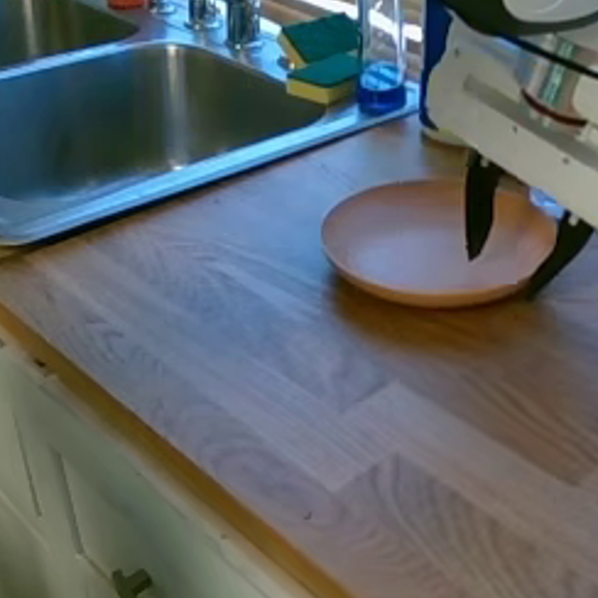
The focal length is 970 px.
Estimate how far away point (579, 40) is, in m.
0.57
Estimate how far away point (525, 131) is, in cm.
65.9
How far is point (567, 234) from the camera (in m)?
0.68
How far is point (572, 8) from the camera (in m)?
0.52
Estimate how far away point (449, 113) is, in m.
0.70
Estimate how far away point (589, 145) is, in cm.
63.2
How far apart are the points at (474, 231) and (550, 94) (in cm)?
16.2
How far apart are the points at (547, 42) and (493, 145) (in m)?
0.11
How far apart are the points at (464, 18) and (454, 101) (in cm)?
17.0
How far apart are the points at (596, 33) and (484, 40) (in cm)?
11.0
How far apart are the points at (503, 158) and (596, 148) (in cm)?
7.6
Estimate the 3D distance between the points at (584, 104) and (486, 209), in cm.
15.0
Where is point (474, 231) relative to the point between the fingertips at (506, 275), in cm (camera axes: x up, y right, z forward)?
3.4, -2.6, -1.2
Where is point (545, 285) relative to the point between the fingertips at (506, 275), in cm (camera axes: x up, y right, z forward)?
-0.8, 2.5, -3.8
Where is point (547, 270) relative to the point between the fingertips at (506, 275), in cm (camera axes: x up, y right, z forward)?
0.3, 2.5, -4.5
